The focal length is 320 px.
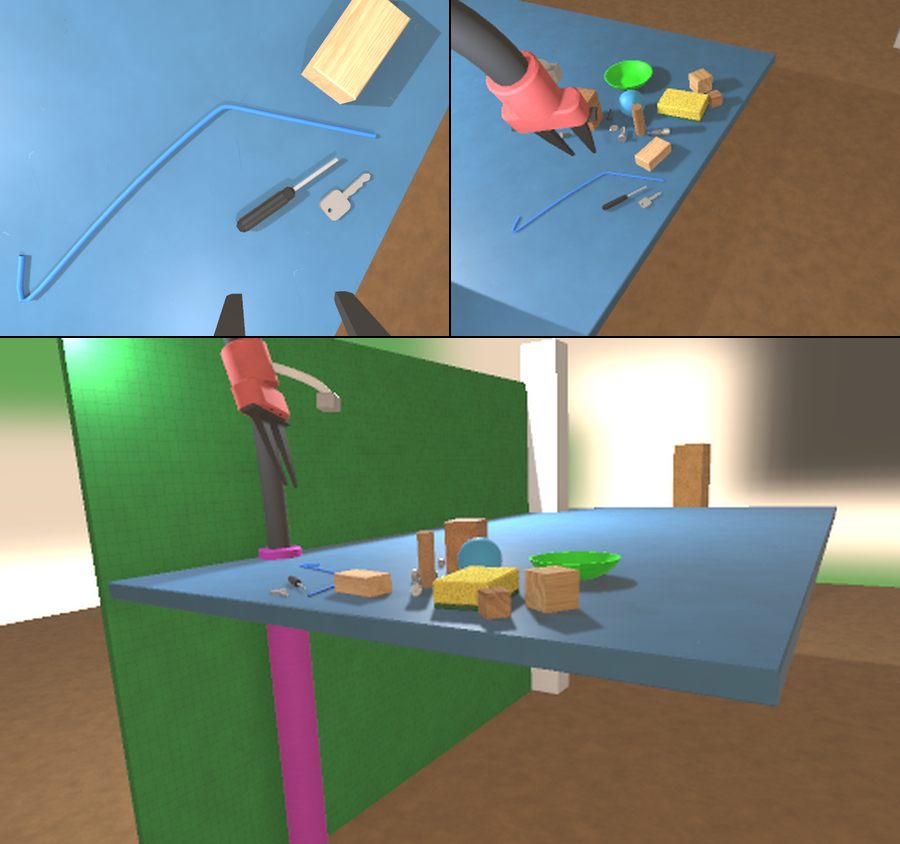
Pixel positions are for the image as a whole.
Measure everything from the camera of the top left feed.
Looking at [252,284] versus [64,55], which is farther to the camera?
[252,284]

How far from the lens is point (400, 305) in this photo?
44.82 inches

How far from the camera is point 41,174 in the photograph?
25.1 centimetres

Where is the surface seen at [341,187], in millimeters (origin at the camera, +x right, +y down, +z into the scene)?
(103, 17, 280)

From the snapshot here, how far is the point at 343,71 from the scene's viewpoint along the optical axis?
0.243 metres

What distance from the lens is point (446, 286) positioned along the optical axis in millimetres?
1154

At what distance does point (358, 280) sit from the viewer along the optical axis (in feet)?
0.945

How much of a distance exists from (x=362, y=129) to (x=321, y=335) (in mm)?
188

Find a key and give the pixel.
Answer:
(340, 198)

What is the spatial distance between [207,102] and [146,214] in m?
0.104

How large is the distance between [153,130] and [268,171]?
0.331 feet

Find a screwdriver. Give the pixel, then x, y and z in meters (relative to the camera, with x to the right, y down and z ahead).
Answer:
(275, 202), at (0.042, 0.028, 0.262)

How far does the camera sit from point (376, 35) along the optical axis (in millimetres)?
244

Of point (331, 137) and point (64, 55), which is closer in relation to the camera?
point (64, 55)

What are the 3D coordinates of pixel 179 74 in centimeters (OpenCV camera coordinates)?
(-3.6, -7.6, 25.7)

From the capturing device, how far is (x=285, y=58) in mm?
266

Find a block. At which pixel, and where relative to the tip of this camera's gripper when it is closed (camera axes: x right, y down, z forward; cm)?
[355,48], offset (7.6, -13.9, 12.3)

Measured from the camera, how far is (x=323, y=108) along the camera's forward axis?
27.3 centimetres

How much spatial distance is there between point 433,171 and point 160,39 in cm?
116.5
